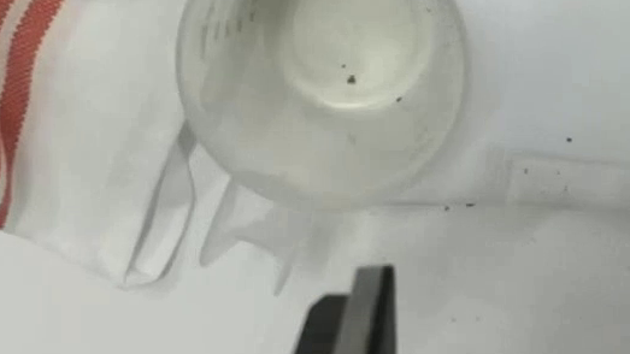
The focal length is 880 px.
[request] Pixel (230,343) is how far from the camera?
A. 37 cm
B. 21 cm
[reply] A
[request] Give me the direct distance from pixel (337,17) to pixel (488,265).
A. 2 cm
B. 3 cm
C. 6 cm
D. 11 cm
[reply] D
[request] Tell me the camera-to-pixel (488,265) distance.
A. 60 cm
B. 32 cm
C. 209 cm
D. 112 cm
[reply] B
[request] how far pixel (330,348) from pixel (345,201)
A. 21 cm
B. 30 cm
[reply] A
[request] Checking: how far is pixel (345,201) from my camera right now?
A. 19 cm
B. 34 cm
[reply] B
